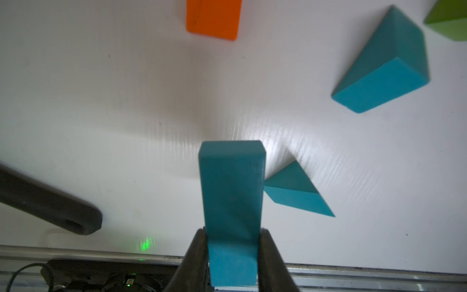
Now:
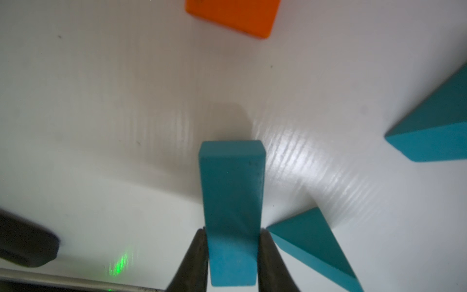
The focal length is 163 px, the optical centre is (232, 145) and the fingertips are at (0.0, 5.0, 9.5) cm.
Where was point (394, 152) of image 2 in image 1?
[340, 108]
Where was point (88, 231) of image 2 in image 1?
[124, 204]
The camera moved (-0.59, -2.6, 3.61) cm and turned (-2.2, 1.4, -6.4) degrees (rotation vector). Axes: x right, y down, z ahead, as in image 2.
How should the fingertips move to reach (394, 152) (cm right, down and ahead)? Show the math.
Match in image 1: (340, 108)
Lens distortion: small
With the camera's turn undone = (340, 108) rotated by (2.2, -1.4, 6.4) degrees = (339, 114)
Parallax in x = 339 - 394 = -55 px
Pixels from centre = 339 - 232 = 107 px
Depth = (focal length * move right - pixels from centre * move ahead) / parallax = (163 * (-0.59) - 107 * 3.61) / (-55) = (-96.17 - 386.27) / (-55) = -482.44 / (-55) = 8.8 cm
Right of the camera = (x - centre x) * depth / focal length = (394 - 232) * 8.8 / 163 = 8.7 cm
Down from the camera = (y - centre y) * depth / focal length = (152 - 145) * 8.8 / 163 = 0.4 cm
From the fingertips = (right, down, depth) - fingertips = (8.7, 0.4, 8.8) - (0.0, 5.0, 9.5) = (8.7, -4.6, -0.7) cm
Between the fingers? no
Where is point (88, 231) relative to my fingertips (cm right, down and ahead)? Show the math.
Match in image 1: (124, 204)
Lens distortion: small
With the camera's turn undone = (124, 204) rotated by (2.2, -1.4, 6.4) degrees = (114, 185)
Parallax in y = 185 - 231 = -46 px
Pixels from centre = 185 - 145 = 40 px
Depth = (focal length * move down - pixels from centre * move ahead) / parallax = (163 * (-2.6) - 40 * 3.61) / (-46) = (-423.8 - 144.4) / (-46) = -568.2 / (-46) = 12.4 cm
Right of the camera ~ -11.0 cm
Down from the camera ~ 6.1 cm
From the fingertips = (right, down, depth) - fingertips = (-11.0, 6.1, 12.4) - (0.0, 5.0, 9.5) = (-11.0, 1.1, 2.9) cm
Between the fingers? no
